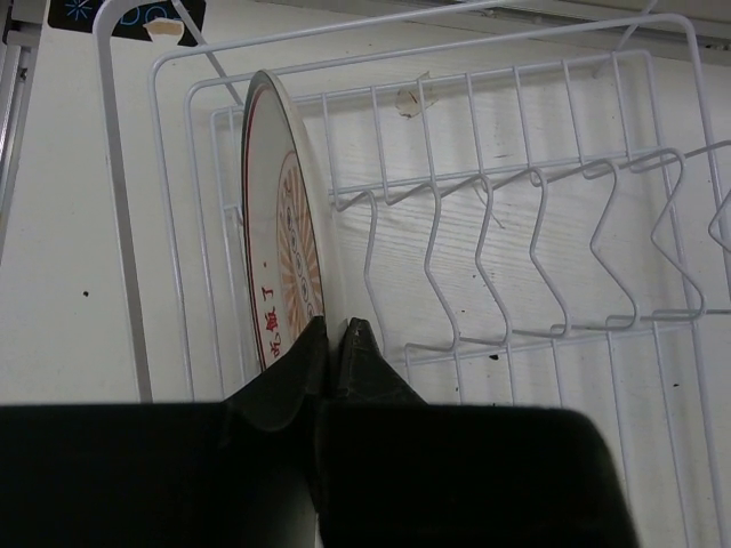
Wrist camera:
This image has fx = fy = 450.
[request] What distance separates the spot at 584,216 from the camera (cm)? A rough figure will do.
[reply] Approximately 29 centimeters.
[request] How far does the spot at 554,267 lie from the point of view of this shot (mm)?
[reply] Approximately 289 millimeters.
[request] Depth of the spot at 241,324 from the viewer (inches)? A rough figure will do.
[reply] Approximately 12 inches.
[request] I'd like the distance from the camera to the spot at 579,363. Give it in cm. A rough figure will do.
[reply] Approximately 29 centimeters.
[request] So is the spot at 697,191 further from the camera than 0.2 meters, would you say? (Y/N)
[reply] Y.
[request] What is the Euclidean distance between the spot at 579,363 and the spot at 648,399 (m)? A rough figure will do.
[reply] Approximately 0.05 meters.
